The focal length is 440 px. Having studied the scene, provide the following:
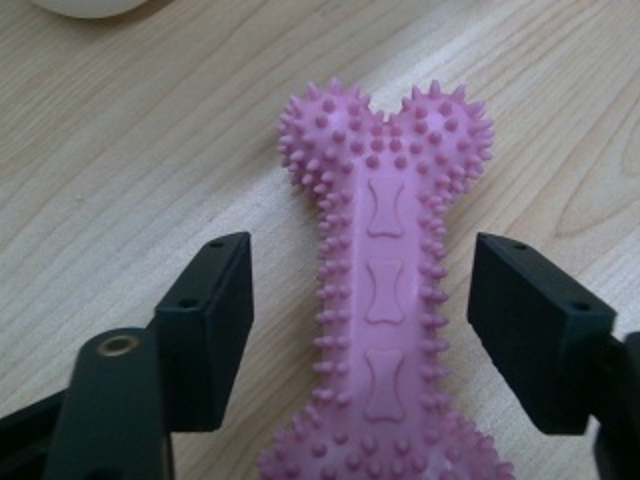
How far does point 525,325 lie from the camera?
0.078m

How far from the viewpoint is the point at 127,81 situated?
14.9cm

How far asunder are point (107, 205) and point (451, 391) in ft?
0.390

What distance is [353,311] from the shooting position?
88 millimetres

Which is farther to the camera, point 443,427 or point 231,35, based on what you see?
point 231,35

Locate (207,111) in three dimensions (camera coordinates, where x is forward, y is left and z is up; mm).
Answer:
(146, 38, 43)

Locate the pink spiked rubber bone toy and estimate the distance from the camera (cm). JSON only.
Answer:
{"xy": [385, 301], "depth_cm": 8.6}

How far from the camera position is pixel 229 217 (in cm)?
13.6

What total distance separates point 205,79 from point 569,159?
12.3 cm

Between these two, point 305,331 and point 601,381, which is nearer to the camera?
point 601,381

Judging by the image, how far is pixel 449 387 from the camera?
0.122 meters

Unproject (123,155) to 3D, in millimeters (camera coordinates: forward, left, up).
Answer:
(142, 65, 28)

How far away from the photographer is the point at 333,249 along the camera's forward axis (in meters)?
0.093

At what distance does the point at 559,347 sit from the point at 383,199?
5.2 centimetres

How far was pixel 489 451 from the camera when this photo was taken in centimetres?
7.8

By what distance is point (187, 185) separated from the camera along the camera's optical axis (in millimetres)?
139

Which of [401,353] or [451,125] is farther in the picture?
[451,125]

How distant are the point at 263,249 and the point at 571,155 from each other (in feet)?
0.336
